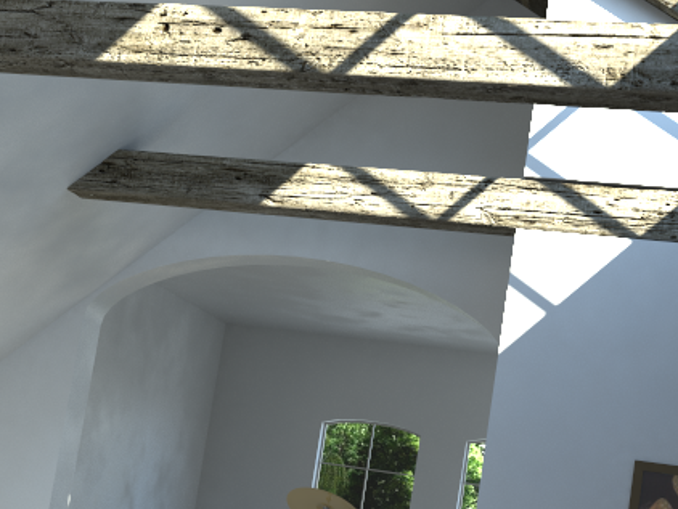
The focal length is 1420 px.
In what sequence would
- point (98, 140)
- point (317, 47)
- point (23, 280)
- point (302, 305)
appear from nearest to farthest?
point (317, 47) < point (98, 140) < point (23, 280) < point (302, 305)

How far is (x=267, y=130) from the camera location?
8163mm

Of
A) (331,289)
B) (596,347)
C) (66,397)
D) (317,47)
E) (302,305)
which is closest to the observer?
(317,47)

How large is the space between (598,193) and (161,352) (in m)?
6.45

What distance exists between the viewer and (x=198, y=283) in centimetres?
1180

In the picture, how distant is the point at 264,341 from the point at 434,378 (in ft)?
5.64

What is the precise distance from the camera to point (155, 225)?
8335 mm

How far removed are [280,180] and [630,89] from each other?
8.85 ft

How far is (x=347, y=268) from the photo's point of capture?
8382mm

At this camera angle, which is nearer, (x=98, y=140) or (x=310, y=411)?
(x=98, y=140)

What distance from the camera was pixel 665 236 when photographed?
21.5ft

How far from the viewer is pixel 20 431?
8.52m

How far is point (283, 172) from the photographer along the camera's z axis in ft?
23.3

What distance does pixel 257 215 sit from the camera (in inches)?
333

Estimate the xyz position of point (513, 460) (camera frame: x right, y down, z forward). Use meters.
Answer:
(0.79, 0.94, 6.47)

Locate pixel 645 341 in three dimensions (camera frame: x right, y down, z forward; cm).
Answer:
(137, 39, 645)

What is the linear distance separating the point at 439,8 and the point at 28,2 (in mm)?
3296

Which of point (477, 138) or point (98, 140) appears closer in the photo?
point (98, 140)

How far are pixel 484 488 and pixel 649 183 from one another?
1586mm

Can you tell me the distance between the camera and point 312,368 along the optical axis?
13556 millimetres

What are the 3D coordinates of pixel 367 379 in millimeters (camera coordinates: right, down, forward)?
(264, 1182, 13390)

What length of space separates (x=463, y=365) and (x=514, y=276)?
6604 millimetres

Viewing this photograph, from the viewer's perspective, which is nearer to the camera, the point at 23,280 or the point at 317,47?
the point at 317,47
